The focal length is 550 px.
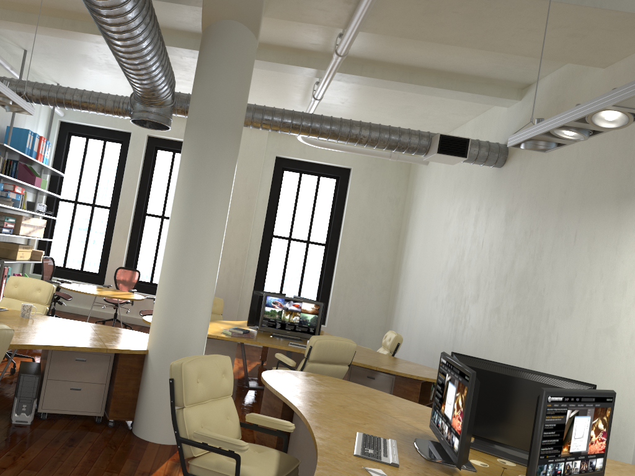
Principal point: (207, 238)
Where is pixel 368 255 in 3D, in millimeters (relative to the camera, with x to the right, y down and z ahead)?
(3275, 348, 11230)

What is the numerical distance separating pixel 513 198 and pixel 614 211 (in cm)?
189

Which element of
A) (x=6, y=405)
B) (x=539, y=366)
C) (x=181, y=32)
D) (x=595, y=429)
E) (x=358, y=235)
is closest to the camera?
(x=595, y=429)

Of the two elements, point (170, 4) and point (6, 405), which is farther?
point (170, 4)

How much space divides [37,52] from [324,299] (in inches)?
283

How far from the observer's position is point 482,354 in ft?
22.6

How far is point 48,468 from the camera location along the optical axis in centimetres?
382

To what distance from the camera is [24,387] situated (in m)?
4.59

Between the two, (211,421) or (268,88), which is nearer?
(211,421)

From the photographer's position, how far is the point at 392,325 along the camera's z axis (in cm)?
1070

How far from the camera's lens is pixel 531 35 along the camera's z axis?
5.01m

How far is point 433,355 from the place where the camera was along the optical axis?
27.7ft

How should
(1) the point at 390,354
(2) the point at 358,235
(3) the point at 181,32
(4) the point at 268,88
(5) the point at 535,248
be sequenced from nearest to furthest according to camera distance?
(5) the point at 535,248 < (3) the point at 181,32 < (1) the point at 390,354 < (4) the point at 268,88 < (2) the point at 358,235

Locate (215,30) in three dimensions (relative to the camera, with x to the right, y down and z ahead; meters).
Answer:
(0.07, -1.83, 4.84)

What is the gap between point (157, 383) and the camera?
15.5 ft

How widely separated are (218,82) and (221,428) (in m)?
2.89

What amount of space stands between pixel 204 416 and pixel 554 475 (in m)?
1.85

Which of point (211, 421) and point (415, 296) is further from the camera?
point (415, 296)

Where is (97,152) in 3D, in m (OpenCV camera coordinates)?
(-3.50, -2.71, 17.38)

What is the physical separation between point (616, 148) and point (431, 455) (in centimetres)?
377

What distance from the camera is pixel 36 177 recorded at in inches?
390

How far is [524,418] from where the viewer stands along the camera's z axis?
11.0ft

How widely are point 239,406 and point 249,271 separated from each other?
5.17m
